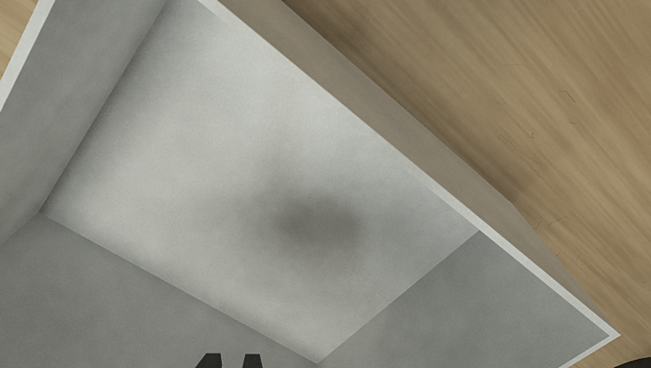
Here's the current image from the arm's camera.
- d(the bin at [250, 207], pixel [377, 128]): 12.0 centimeters
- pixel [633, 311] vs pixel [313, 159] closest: Pixel [313, 159]
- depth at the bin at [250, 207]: 21.3 centimeters
